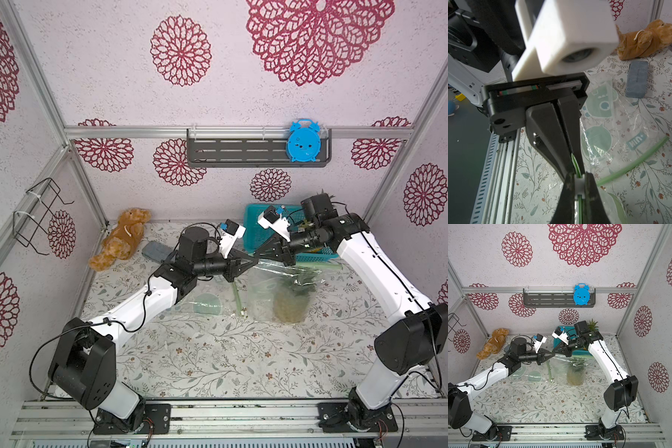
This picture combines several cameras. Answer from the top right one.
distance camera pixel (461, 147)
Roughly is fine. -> 625 millimetres
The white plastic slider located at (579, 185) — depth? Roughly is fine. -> 88 millimetres
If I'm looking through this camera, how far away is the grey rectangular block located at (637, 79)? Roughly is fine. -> 431 millimetres
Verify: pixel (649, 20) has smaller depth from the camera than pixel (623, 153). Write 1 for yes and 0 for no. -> 0
